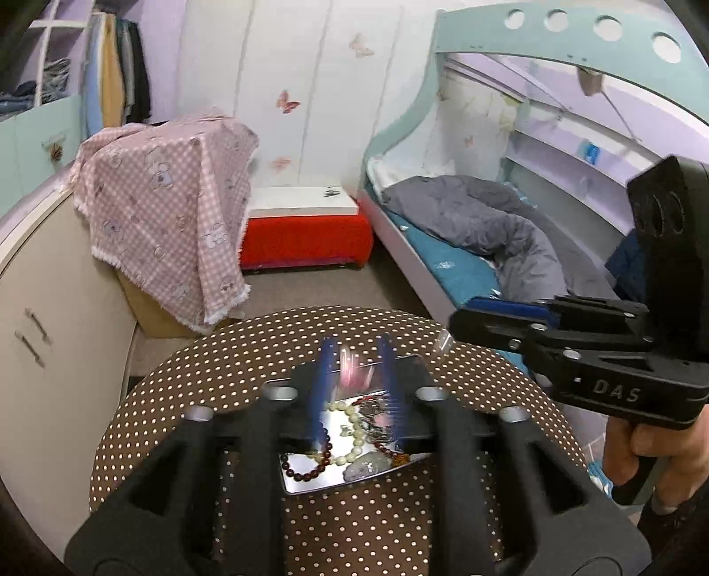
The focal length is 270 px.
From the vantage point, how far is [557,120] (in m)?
1.283

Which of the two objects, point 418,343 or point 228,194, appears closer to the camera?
point 418,343

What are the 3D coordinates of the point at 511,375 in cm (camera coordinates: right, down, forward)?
(21.2, 13.8, 31.4)

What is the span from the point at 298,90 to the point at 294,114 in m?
0.138

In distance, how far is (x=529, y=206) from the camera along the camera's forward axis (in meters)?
1.321

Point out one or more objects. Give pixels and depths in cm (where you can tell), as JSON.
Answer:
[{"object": "pink checked cloth", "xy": [169, 200], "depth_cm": 65.5}, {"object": "red bench", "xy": [306, 239], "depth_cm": 136.0}, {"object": "grey duvet", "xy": [479, 231], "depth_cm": 109.3}, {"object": "round dotted table", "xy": [248, 368], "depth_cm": 26.9}, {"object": "blurred pink charm", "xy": [350, 368]}, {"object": "jewelry box", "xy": [310, 481], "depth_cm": 18.5}]

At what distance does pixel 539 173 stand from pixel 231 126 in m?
1.868

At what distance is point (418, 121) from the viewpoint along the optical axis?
145.3 centimetres

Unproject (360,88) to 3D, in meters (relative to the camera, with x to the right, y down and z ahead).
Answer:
(0.022, -1.021, 1.260)

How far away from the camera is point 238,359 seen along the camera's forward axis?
0.274 metres

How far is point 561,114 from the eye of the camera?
4.040 feet

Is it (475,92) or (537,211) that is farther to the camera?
(475,92)

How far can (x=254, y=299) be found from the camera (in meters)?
1.278

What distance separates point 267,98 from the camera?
115.3 cm

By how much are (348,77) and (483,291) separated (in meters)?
1.265

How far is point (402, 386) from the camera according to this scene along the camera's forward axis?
8.2 centimetres

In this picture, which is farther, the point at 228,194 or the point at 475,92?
the point at 475,92

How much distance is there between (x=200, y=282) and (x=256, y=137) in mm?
792
